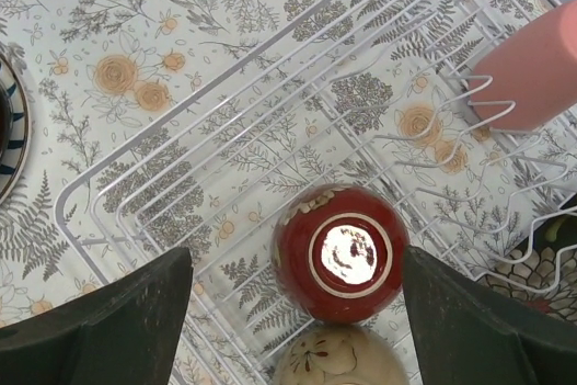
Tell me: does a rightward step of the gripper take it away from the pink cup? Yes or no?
No.
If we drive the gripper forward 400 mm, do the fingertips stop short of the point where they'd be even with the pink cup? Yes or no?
No.
